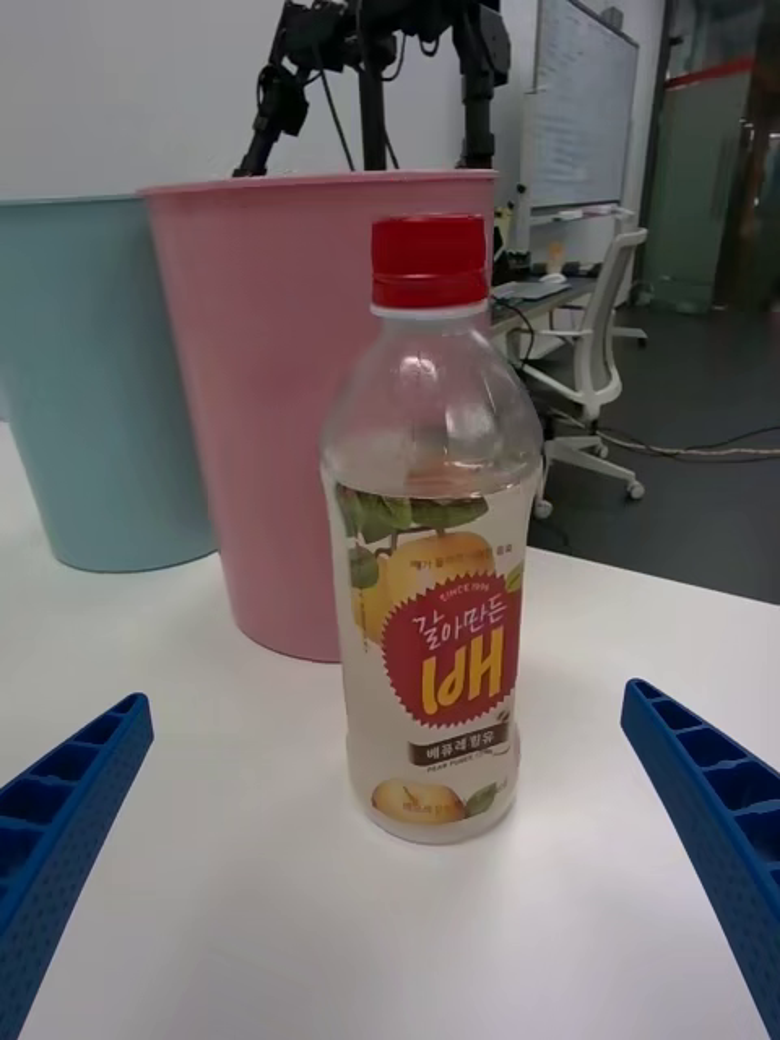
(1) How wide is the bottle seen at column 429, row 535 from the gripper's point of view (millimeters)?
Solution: About 59 mm.
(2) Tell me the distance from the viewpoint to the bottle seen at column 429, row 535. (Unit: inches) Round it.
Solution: About 7 in.
